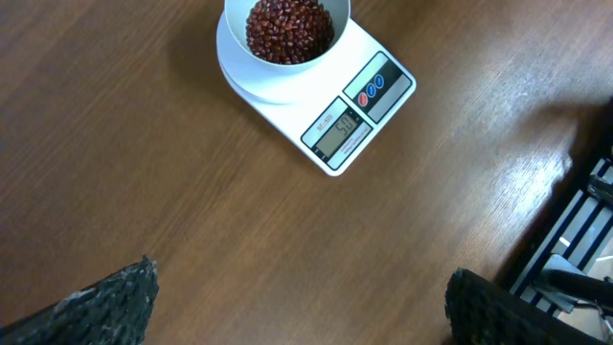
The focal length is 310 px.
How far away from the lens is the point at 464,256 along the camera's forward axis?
1.194ft

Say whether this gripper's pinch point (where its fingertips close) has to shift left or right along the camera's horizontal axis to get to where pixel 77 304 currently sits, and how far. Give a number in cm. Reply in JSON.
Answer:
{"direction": "left", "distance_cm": 4.9}

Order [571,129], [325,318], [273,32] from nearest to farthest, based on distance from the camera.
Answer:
[273,32]
[325,318]
[571,129]

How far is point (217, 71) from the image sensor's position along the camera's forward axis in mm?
376

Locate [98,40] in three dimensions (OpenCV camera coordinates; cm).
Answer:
(-25.6, -16.2, 37.6)

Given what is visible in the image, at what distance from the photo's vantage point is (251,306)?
1.155ft

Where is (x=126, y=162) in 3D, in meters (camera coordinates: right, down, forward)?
(-0.212, -0.013, 0.363)

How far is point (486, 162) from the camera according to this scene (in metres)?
0.375

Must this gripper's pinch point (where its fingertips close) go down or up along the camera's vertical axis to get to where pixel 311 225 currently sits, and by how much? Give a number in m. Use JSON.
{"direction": "down", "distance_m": 0.027}

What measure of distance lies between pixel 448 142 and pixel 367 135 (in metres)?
0.104

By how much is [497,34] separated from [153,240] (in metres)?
0.490

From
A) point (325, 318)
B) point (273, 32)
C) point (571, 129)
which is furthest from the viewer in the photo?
point (571, 129)

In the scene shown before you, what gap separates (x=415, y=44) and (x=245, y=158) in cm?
25.2

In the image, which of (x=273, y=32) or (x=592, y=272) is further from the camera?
(x=592, y=272)

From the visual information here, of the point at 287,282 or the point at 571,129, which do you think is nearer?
the point at 287,282

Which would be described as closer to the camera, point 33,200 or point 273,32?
point 273,32

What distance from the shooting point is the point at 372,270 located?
0.360 metres

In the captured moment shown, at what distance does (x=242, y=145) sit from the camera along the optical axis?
1.209ft

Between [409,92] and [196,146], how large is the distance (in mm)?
258

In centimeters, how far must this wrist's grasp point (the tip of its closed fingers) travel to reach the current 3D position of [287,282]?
27.6

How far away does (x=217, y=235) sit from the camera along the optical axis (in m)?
0.358

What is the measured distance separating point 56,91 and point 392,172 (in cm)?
41.4

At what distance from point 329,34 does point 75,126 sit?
31.6cm

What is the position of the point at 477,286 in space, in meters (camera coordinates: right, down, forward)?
(0.046, 0.031, 0.084)

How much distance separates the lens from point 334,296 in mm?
356

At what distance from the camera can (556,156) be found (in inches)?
14.90

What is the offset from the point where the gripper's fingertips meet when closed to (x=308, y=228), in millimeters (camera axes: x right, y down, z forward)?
(3, 30, 266)
